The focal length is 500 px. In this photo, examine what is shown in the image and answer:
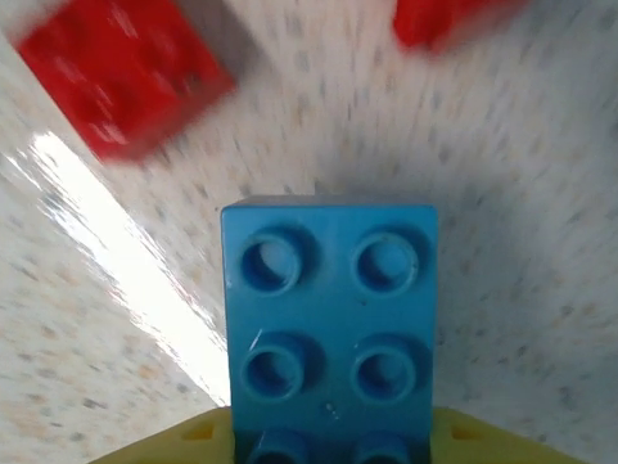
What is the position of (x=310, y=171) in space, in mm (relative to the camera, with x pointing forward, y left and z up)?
(120, 0, 14)

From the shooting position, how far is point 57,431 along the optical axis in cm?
13.2

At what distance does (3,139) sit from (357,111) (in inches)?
3.44

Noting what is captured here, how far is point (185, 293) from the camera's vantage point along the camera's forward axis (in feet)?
0.411

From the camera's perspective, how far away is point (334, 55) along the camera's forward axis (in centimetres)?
11.7

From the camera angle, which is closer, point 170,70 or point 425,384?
point 425,384

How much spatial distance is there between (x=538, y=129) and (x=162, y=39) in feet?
0.275

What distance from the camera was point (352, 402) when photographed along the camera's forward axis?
0.074 meters

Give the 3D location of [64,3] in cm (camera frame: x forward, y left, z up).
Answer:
(10.2, 4.8, 4.5)

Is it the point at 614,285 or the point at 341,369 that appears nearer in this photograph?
the point at 341,369

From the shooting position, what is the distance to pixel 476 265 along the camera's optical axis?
0.386ft

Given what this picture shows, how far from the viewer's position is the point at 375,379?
74 mm

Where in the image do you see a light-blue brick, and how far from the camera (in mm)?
(329,321), 74 mm

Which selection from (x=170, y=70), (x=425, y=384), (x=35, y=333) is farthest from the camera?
(x=35, y=333)

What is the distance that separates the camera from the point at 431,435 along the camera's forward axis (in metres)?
0.076

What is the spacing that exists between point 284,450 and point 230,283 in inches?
1.02

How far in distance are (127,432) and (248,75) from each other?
9.5 centimetres

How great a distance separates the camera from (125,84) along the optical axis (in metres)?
0.103
